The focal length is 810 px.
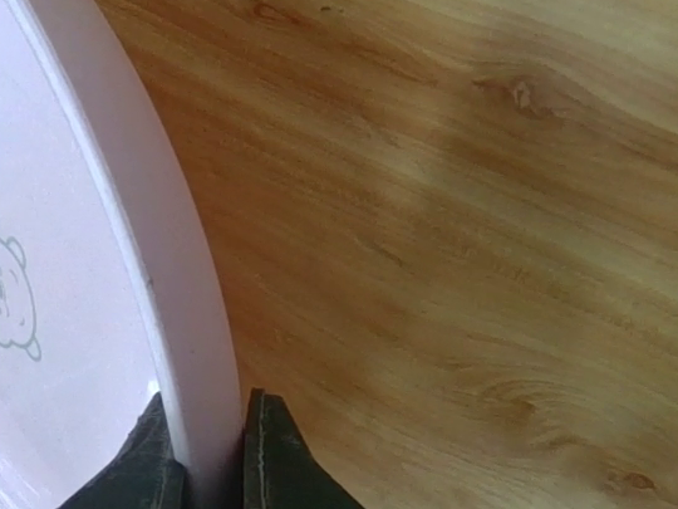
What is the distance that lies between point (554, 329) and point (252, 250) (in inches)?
2.47

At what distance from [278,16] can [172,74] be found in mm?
28

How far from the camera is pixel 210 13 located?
16.8 centimetres

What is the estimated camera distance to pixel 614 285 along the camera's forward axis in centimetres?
14.5

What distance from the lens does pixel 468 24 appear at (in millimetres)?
147

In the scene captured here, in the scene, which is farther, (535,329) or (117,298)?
(117,298)

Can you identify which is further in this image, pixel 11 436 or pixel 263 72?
pixel 11 436

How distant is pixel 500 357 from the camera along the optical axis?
15.5 centimetres

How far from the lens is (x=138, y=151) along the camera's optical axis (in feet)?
0.359

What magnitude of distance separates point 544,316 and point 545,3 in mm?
53

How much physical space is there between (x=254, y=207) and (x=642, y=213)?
7.3cm

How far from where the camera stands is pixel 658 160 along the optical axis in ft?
0.456

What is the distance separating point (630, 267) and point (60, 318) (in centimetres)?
12.4

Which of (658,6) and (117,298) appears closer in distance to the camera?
(658,6)

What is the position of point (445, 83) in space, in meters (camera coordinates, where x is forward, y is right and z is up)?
(0.151, 0.018, 0.030)

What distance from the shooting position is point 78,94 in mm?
104

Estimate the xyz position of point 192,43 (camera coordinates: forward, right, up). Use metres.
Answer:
(0.171, -0.031, 0.044)

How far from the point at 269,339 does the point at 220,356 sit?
0.205ft

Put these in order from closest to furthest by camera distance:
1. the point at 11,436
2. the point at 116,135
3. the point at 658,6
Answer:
the point at 116,135 → the point at 658,6 → the point at 11,436

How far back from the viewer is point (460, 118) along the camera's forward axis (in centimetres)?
15.1

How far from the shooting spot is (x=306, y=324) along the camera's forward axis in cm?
17.2

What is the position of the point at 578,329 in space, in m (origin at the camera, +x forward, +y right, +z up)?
(0.149, 0.041, -0.013)

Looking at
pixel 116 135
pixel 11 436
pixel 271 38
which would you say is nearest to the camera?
pixel 116 135
